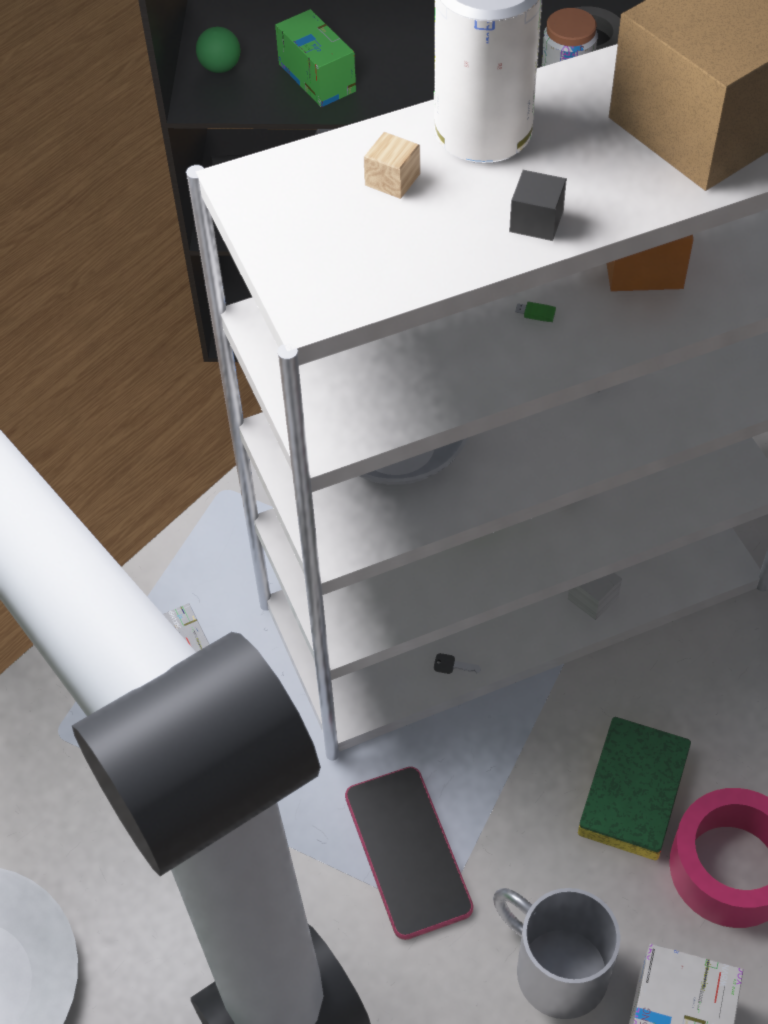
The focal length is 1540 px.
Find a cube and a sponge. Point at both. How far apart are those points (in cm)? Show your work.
Cube: pixel (392, 165), depth ≈ 99.0 cm
Sponge: pixel (634, 788), depth ≈ 134.4 cm
Difference across the image ≈ 51.0 cm
Depth difference = 134.4 − 99.0 = 35.4 cm
Straight-line distance = √(difference across the image² + depth difference²) = √(51.0² + 35.4²) = 62.1 cm
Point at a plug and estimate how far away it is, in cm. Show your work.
Position in the image: (537, 311)
Edge pixels: (516, 307), (554, 314)
Apparent size = √((554 − 516)² + (314 − 307)²) = 39 px
True size ≈ 2.9 cm
Distance = focal length × true size ÷ apparent size = 1540 × 2.9 ÷ 39 = 114.5 cm
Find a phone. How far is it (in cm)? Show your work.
Position in the image: (408, 853)
Edge pixels: (381, 775), (437, 928)
Apparent size = √((437 − 381)² + (928 − 775)²) = 163 px
True size ≈ 14.6 cm
Distance = focal length × true size ÷ apparent size = 1540 × 14.6 ÷ 163 = 137.9 cm
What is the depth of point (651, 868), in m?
1.328
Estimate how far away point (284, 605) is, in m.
1.467
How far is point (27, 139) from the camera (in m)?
3.060
